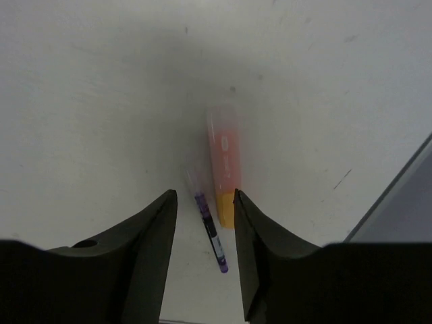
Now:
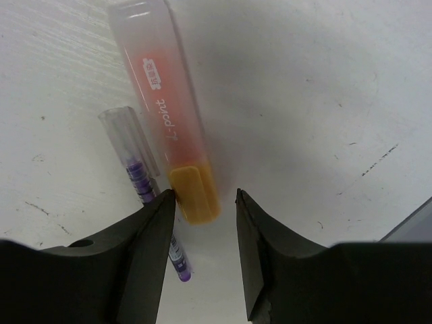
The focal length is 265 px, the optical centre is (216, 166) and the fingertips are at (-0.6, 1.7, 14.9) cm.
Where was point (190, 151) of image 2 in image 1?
[234, 183]
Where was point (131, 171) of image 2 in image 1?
[198, 198]
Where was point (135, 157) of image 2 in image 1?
[201, 190]
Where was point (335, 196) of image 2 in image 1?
[319, 203]
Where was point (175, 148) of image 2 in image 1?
[227, 182]
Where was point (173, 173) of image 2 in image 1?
[224, 197]
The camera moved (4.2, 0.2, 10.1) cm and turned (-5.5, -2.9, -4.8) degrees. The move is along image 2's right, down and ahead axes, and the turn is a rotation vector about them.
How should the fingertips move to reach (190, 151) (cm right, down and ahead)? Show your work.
Same point in image 1: (234, 183)
Lens distortion: small
Without the rotation = (234, 183) rotated by (5.5, 2.9, 4.8) degrees = (247, 160)
Shift in x = 247 - 190 = 57 px
Pixels from centre = 247 - 216 = 31 px
Depth = (focal length * move right - pixels from centre * move ahead) / shift = (265 * 4.2 - 31 * 10.1) / 57 = (1113 - 313.1) / 57 = 799.9 / 57 = 14.0 cm
Right of the camera = (x - centre x) * depth / focal length = (190 - 216) * 14.0 / 265 = -1.4 cm
Down from the camera = (y - centre y) * depth / focal length = (151 - 166) * 14.0 / 265 = -0.8 cm
From the fingertips = (right, down, depth) - fingertips = (-1.4, -0.8, 14.0) - (-0.6, 1.7, 14.9) = (-0.8, -2.5, -0.9) cm
Between the fingers? no
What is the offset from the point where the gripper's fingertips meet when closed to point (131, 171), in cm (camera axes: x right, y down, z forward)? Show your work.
Same point in image 1: (198, 198)
Lens distortion: small
Without the rotation = (198, 198) rotated by (5.5, 2.9, 4.8) degrees = (210, 171)
Shift in x = 210 - 131 = 79 px
Pixels from centre = 210 - 216 = -6 px
Depth = (focal length * move right - pixels from centre * move ahead) / shift = (265 * 4.2 - (-6) * 10.1) / 79 = (1113 - (-60.6)) / 79 = 1173.6 / 79 = 14.9 cm
Right of the camera = (x - centre x) * depth / focal length = (131 - 216) * 14.9 / 265 = -4.8 cm
Down from the camera = (y - centre y) * depth / focal length = (171 - 166) * 14.9 / 265 = 0.3 cm
From the fingertips = (right, down, depth) - fingertips = (-4.8, 0.3, 14.9) - (-0.6, 1.7, 14.9) = (-4.2, -1.4, 0.0) cm
Between the fingers? maybe
